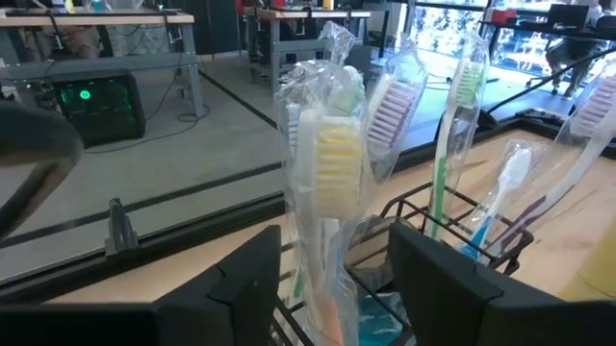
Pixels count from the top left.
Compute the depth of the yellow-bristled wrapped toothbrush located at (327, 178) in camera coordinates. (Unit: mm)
It's 105 millimetres away.
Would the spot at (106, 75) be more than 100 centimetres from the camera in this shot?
Yes
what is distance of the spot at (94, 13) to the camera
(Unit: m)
Its depth is about 2.182 metres.
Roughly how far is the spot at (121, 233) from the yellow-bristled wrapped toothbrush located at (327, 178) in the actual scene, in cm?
Looks like 24.9 centimetres.
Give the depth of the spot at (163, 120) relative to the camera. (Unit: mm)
I'd estimate 2843 millimetres.
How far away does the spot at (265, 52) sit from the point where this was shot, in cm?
The depth is 359.3 centimetres.
